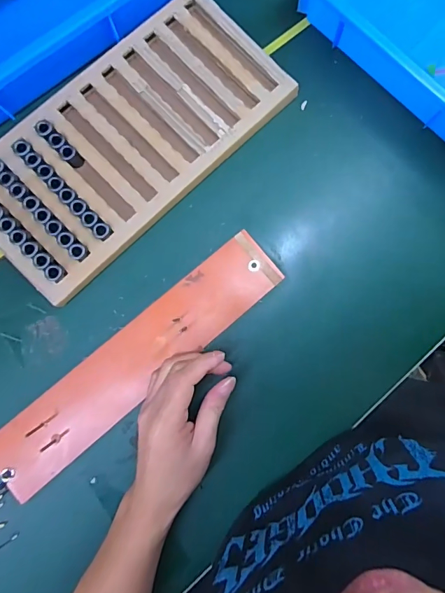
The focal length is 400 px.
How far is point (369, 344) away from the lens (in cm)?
45.7

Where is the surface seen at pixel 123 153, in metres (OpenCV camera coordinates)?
(-0.106, -0.157, 0.430)

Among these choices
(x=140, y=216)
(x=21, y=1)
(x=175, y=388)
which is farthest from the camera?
(x=21, y=1)

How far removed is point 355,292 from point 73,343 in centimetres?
31.9

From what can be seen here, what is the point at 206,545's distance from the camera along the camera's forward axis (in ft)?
1.390

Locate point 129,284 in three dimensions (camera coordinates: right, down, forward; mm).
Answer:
(-100, -16, 452)

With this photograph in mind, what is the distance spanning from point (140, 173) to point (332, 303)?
0.853 feet

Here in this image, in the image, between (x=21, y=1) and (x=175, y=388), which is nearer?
(x=175, y=388)

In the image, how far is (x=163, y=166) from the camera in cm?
43.2

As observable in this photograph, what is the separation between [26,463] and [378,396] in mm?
364

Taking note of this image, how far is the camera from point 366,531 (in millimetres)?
278

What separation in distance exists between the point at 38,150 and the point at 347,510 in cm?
43.8

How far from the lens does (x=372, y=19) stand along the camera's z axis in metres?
0.443

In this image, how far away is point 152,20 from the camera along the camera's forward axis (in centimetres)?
43.1

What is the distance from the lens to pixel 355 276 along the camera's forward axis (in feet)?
1.519

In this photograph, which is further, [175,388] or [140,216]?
[140,216]

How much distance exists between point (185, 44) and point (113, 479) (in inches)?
18.62

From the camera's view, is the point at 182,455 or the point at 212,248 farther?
the point at 212,248

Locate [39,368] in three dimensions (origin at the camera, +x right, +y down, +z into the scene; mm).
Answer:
(-186, 70, 448)

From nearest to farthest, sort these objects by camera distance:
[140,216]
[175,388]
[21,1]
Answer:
[175,388]
[140,216]
[21,1]

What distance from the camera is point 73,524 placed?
438mm

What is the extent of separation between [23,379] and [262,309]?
0.256m

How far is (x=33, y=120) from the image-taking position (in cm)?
43.0
